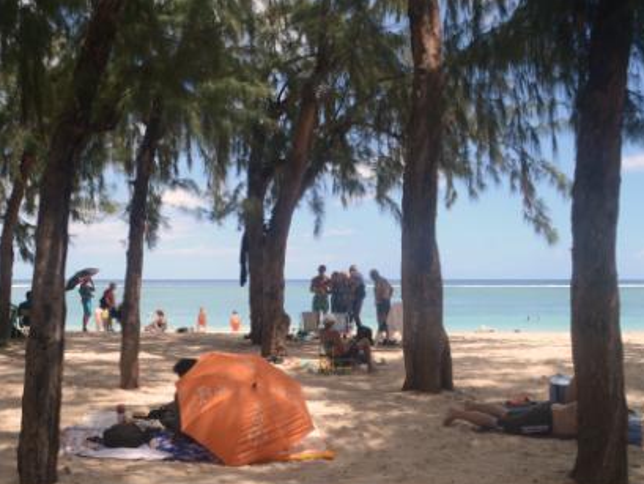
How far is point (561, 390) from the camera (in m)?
7.32
